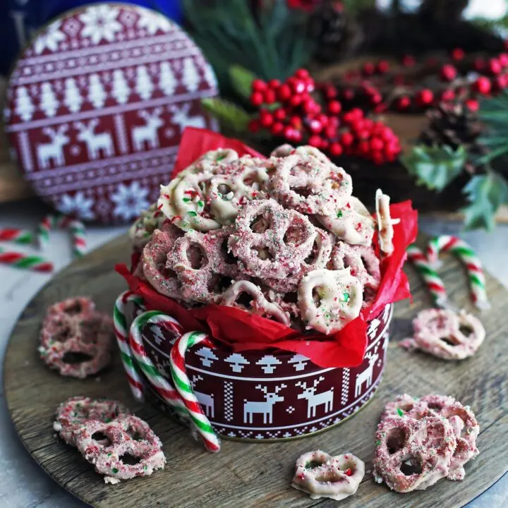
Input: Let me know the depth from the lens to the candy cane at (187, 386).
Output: Around 69.4 centimetres
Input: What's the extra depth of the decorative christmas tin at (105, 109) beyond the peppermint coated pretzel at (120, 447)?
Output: Around 26.0 centimetres
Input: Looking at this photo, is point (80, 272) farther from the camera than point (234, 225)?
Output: Yes
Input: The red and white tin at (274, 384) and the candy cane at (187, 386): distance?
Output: Around 5.3 centimetres
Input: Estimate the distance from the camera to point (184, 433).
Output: Around 72.4 centimetres
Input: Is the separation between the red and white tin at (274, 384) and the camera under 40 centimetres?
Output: No
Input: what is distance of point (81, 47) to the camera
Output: Around 93.7 centimetres
